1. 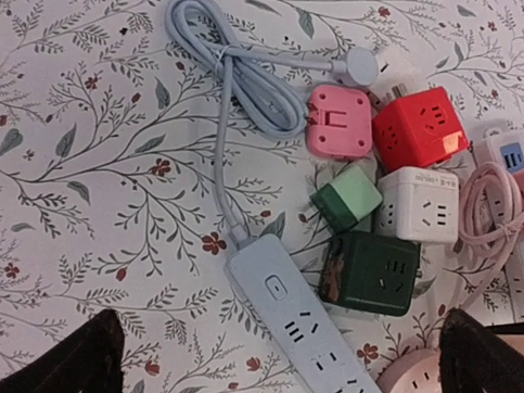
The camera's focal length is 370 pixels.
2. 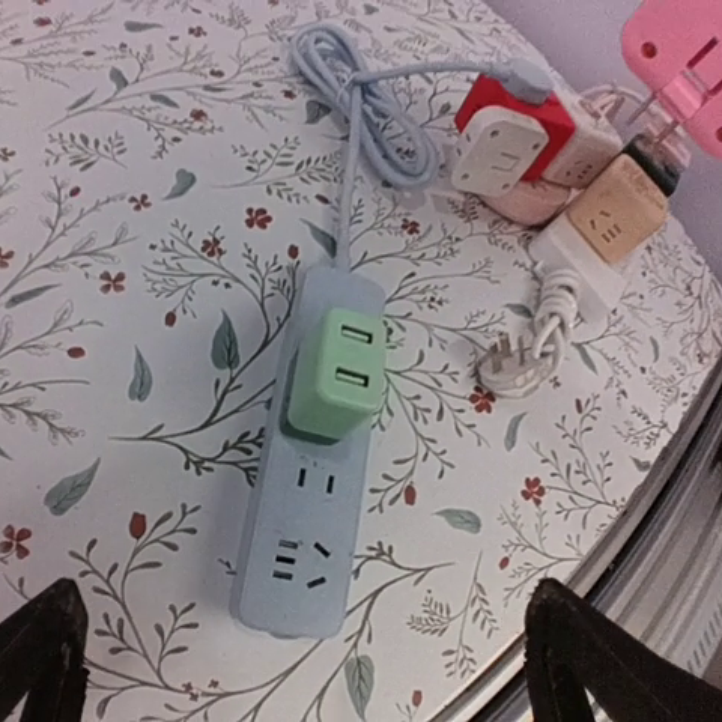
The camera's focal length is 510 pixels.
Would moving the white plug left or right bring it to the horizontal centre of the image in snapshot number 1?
left

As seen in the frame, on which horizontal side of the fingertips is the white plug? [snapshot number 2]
right

